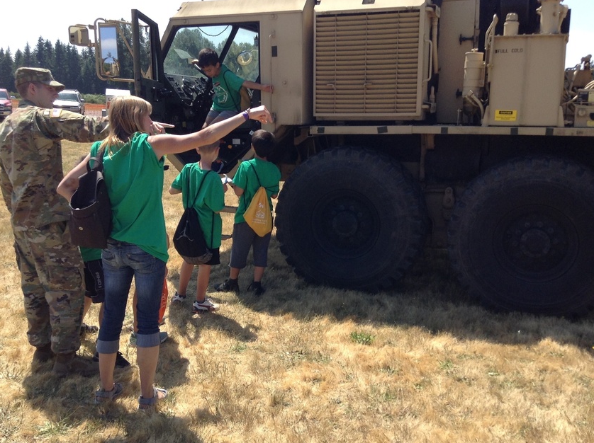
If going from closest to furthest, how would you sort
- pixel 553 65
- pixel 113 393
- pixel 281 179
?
pixel 113 393 → pixel 553 65 → pixel 281 179

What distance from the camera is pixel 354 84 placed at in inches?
207

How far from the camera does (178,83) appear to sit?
6294 mm

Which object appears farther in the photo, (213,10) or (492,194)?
(213,10)

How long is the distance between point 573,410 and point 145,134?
2.79 meters

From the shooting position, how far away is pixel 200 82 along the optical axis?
254 inches

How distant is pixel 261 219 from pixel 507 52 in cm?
240

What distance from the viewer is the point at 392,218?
5.15 m

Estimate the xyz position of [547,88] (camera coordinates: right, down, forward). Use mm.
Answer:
(1939, -1034, 4669)

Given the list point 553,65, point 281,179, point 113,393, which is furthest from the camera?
point 281,179

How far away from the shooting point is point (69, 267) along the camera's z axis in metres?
3.74

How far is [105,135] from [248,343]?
1830 mm

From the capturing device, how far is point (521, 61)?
15.4ft

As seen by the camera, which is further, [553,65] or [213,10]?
[213,10]

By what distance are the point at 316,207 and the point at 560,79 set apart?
2.24 m

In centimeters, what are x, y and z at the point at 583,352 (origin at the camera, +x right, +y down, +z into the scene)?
(196, 90, 415)

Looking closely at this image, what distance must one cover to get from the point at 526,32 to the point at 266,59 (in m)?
2.38

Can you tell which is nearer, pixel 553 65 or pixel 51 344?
pixel 51 344

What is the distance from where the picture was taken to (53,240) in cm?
369

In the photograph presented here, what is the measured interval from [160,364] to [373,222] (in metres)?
2.27

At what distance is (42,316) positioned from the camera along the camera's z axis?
3.90 m

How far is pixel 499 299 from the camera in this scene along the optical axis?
4.91 m

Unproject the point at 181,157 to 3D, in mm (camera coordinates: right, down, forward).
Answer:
(-1196, -662, 6209)
